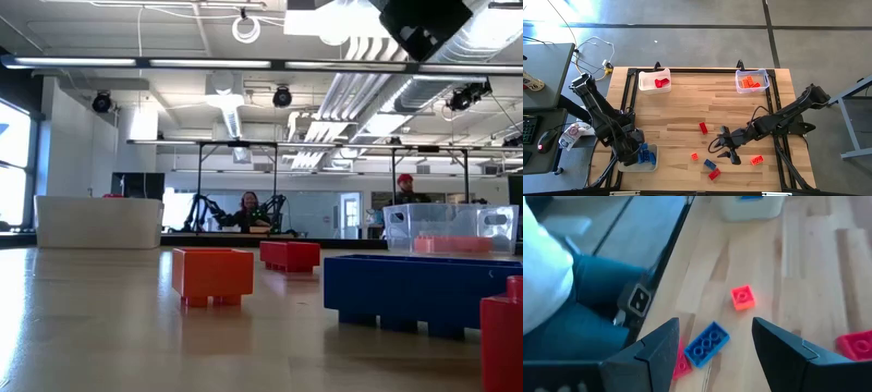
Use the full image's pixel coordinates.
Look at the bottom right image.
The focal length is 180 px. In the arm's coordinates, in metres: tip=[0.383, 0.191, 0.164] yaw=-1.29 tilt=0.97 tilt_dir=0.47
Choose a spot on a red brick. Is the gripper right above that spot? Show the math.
Red brick: pixel (681, 363)
Going straight down, the gripper lands at: (739, 372)
Gap right in the image: about -0.078 m
Gap up in the image: about 0.011 m
Image right, in the arm's axes = (cos(yaw), sin(yaw)) = (cos(-1.29), sin(-1.29)) = (0.277, -0.961)
Image up, in the arm's axes = (-sin(yaw), cos(yaw)) = (0.961, 0.277)
Move = gap right * image right + gap up * image up = -0.078 * (0.277, -0.961) + 0.011 * (0.961, 0.277) = (-0.011, 0.078) m
Target = tip + move = (0.383, 0.191) + (-0.011, 0.078) = (0.372, 0.269) m
Distance to move = sqrt((-0.011)^2 + 0.078^2) = 0.079 m
Lined up (within 0.02 m)? 0.079 >= 0.02, so no
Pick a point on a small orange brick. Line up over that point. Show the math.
Small orange brick: pixel (742, 297)
Going straight down, the gripper lands at: (739, 372)
Gap right in the image: about 0.018 m
Gap up in the image: about 0.105 m
Image right, in the arm's axes = (cos(yaw), sin(yaw)) = (cos(-1.29), sin(-1.29)) = (0.277, -0.961)
Image up, in the arm's axes = (-sin(yaw), cos(yaw)) = (0.961, 0.277)
Move = gap right * image right + gap up * image up = 0.018 * (0.277, -0.961) + 0.105 * (0.961, 0.277) = (0.106, 0.012) m
Target = tip + move = (0.383, 0.191) + (0.106, 0.012) = (0.489, 0.203) m
Distance to move = sqrt(0.106^2 + 0.012^2) = 0.107 m
Lined up before moving (within 0.02 m)? 0.107 >= 0.02, so no
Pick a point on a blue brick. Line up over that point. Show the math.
Blue brick: pixel (707, 343)
Going straight down, the gripper lands at: (739, 372)
Gap right in the image: about -0.041 m
Gap up in the image: about 0.038 m
Image right, in the arm's axes = (cos(yaw), sin(yaw)) = (cos(-1.29), sin(-1.29)) = (0.277, -0.961)
Image up, in the arm's axes = (-sin(yaw), cos(yaw)) = (0.961, 0.277)
Move = gap right * image right + gap up * image up = -0.041 * (0.277, -0.961) + 0.038 * (0.961, 0.277) = (0.025, 0.050) m
Target = tip + move = (0.383, 0.191) + (0.025, 0.050) = (0.408, 0.241) m
Distance to move = sqrt(0.025^2 + 0.050^2) = 0.056 m
Lined up before moving (within 0.02 m)? 0.056 >= 0.02, so no
